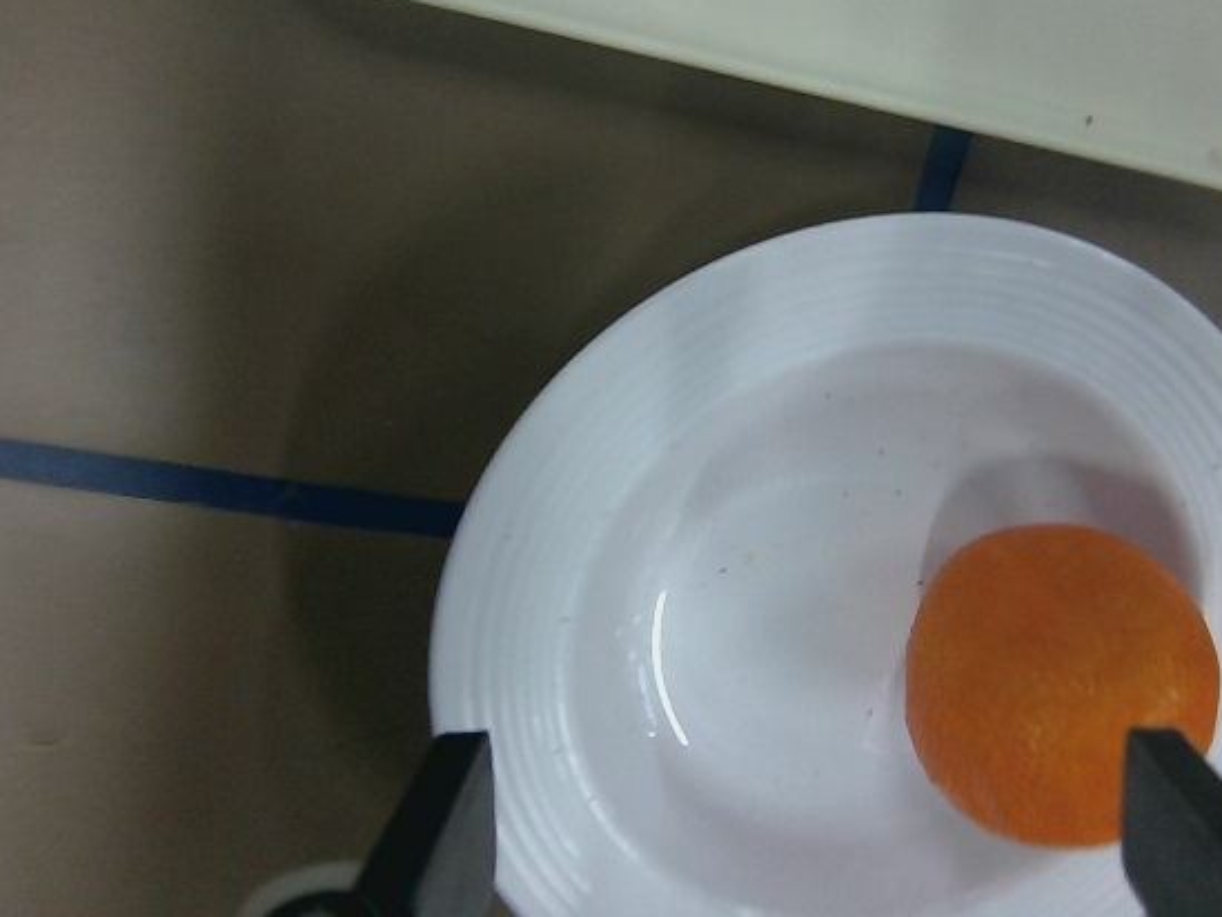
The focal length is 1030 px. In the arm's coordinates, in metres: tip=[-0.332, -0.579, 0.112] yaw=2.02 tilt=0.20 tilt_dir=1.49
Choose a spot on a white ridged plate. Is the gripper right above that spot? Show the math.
White ridged plate: pixel (700, 539)
Spot straight below the gripper: (702, 540)
Offset right in the image ≈ 0.000 m
Offset up in the image ≈ 0.000 m
Image right, in the arm's axes = (cos(yaw), sin(yaw)) = (cos(2.02), sin(2.02)) = (-0.434, 0.901)
Image up, in the arm's axes = (-sin(yaw), cos(yaw)) = (-0.901, -0.434)
Move = offset right × image right + offset up × image up = 0.000 × (-0.434, 0.901) + 0.000 × (-0.901, -0.434) = (0.000, 0.000) m
Target = tip + move = (-0.332, -0.579) + (0.000, 0.000) = (-0.332, -0.579) m
Distance to move = √(0.000² + 0.000²) = 0.000 m
Lined up (within 0.02 m)? 0.000 < 0.02, so yes
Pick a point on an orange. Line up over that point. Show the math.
Orange: pixel (1056, 639)
Spot straight below the gripper: (702, 540)
Offset right in the image ≈ 0.068 m
Offset up in the image ≈ -0.011 m
Image right, in the arm's axes = (cos(yaw), sin(yaw)) = (cos(2.02), sin(2.02)) = (-0.434, 0.901)
Image up, in the arm's axes = (-sin(yaw), cos(yaw)) = (-0.901, -0.434)
Move = offset right × image right + offset up × image up = 0.068 × (-0.434, 0.901) + (-0.011) × (-0.901, -0.434) = (-0.020, 0.066) m
Target = tip + move = (-0.332, -0.579) + (-0.020, 0.066) = (-0.352, -0.513) m
Distance to move = √((-0.020)² + 0.066²) = 0.069 m
Already lined up (within 0.02 m)? 0.069 ≥ 0.02, so no
